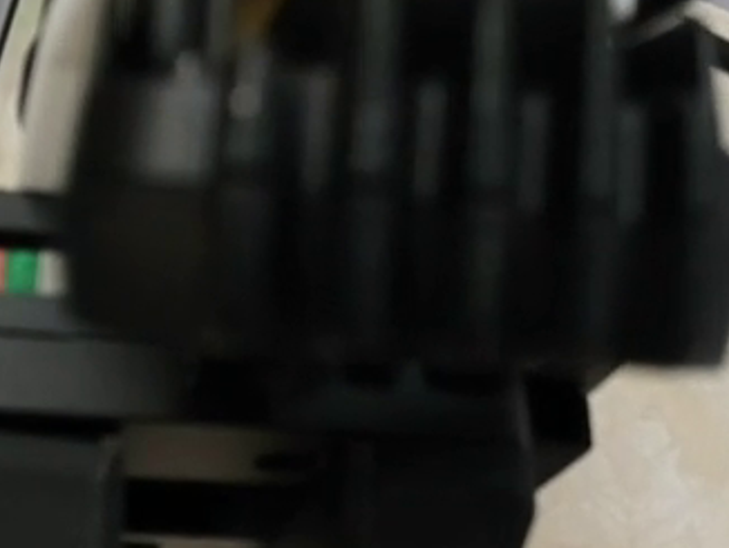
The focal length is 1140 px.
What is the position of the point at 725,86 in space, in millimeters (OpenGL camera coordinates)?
(215, 111, -657)

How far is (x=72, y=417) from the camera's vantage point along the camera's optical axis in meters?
0.112

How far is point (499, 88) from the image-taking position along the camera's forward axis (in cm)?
4.9

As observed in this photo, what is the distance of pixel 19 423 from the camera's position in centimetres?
11.2

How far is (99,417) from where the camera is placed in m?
0.113

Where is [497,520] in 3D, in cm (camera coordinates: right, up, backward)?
(1.4, -2.6, -12.0)

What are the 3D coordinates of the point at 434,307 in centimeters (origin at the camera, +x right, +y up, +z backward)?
(0.3, -0.1, -4.9)

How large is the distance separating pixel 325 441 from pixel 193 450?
1.4 cm

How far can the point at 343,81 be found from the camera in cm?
4.8

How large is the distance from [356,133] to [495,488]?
0.264ft

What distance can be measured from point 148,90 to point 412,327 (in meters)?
0.015

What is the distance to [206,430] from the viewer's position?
0.116 metres

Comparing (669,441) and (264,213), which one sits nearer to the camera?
(264,213)

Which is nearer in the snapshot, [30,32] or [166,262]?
[166,262]

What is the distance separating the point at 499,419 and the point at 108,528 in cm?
4.4

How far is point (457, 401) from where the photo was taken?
12.4 centimetres

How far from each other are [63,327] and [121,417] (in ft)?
0.038

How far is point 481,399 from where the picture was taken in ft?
0.411

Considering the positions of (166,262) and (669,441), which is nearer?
(166,262)

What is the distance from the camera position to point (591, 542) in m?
0.449
